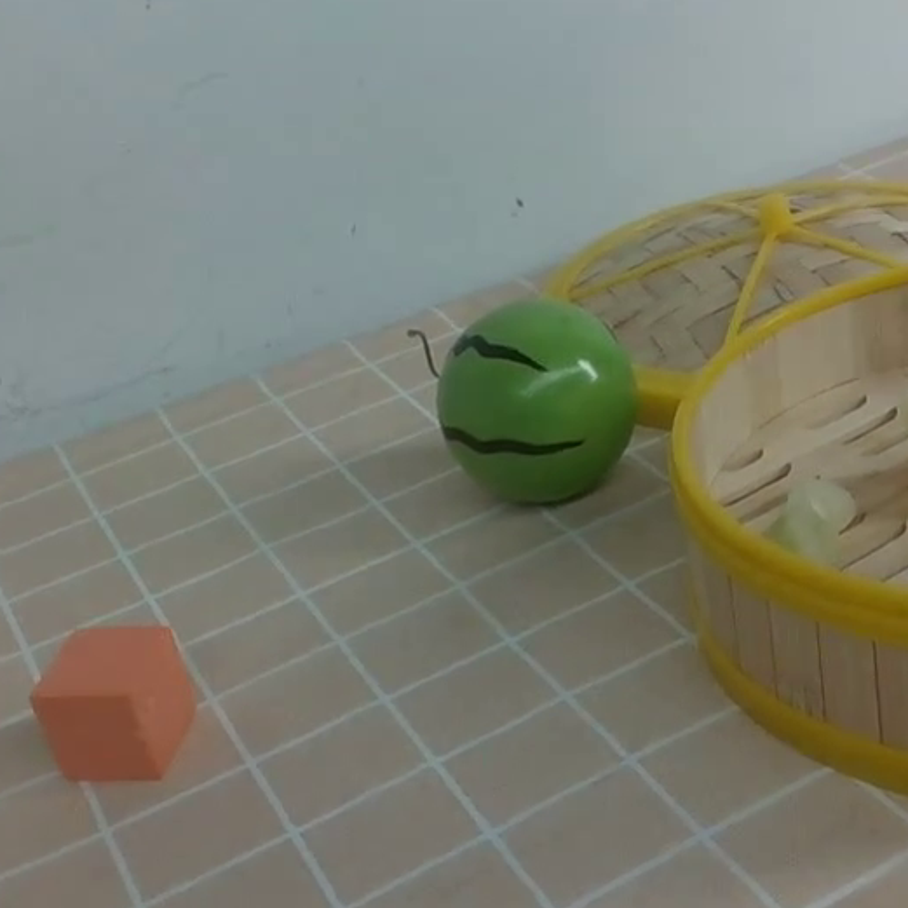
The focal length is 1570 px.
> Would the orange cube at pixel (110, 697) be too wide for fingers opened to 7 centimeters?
nope
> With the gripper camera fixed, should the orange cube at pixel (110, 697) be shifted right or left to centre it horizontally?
right
